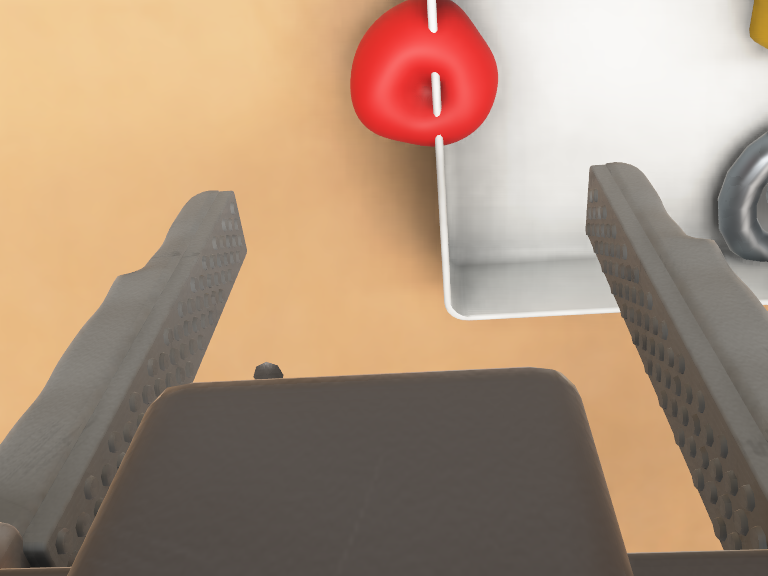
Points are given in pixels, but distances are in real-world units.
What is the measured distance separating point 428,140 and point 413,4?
0.156ft

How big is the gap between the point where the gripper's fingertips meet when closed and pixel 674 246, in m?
0.063

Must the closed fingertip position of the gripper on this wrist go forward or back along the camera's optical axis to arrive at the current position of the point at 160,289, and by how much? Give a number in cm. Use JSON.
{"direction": "back", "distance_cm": 3.9}

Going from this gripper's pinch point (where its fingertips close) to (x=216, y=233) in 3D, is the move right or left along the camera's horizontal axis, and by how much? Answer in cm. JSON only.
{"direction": "left", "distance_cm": 4.2}

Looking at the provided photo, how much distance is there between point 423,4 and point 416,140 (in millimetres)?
47

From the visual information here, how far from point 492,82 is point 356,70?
0.050 meters

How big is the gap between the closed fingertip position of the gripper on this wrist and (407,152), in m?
0.157

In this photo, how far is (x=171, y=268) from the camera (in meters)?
0.134

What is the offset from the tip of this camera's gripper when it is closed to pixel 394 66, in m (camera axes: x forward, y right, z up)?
(0.078, -0.003, 0.058)

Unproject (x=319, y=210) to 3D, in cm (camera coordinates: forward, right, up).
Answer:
(33.6, -3.0, 3.7)

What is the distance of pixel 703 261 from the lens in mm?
120

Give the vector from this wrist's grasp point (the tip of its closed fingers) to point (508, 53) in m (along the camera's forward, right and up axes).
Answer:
(0.124, 0.045, 0.078)

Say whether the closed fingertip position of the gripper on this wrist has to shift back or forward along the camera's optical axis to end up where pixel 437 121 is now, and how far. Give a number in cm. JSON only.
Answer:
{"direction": "forward", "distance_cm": 9.1}

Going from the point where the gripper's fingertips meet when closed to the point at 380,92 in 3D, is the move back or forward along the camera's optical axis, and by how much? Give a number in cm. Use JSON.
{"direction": "forward", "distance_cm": 8.3}

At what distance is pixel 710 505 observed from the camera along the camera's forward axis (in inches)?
3.77

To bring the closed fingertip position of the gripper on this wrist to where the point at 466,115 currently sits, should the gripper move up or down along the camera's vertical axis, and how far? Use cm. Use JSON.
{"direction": "up", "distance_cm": 4.4}

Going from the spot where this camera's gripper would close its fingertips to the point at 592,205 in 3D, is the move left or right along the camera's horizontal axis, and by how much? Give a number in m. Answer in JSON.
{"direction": "right", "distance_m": 0.040}

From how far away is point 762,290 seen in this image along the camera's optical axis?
0.300m

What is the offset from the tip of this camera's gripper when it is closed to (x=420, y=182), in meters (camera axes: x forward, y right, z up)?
(0.159, 0.010, 0.030)

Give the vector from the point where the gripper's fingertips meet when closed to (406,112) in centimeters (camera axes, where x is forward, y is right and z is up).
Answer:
(8.9, 0.2, 4.5)
